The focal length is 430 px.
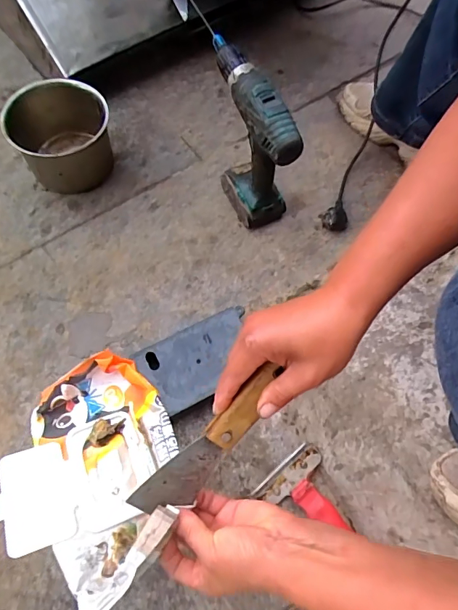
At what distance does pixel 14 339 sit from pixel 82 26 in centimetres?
60.8

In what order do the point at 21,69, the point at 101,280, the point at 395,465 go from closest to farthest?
the point at 395,465
the point at 101,280
the point at 21,69

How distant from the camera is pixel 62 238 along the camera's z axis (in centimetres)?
70.1

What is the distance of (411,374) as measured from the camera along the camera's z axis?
1.822 feet

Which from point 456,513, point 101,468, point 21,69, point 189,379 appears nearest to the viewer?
point 101,468

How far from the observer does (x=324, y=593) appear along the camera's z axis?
11.67 inches

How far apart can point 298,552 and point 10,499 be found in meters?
0.248

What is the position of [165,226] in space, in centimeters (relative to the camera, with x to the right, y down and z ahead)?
(-10.6, -13.2, 71.4)

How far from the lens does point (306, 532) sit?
0.326 metres

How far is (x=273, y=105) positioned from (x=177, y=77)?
16.71 inches

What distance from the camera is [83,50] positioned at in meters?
0.813

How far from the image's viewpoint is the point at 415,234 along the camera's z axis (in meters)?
0.282

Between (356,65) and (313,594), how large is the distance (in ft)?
3.159

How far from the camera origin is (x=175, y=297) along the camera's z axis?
2.181 ft

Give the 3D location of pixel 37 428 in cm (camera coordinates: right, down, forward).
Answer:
(-19.4, 12.5, 43.2)

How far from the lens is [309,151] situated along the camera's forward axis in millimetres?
788

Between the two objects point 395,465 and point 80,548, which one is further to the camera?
point 395,465

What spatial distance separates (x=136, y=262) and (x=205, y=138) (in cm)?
29.2

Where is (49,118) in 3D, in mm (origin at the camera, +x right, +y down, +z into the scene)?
(-328, -342, 777)

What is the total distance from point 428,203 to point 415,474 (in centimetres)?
34.5

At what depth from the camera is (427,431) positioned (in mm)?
512

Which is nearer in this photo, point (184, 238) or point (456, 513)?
point (456, 513)

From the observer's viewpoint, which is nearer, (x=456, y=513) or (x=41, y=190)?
(x=456, y=513)
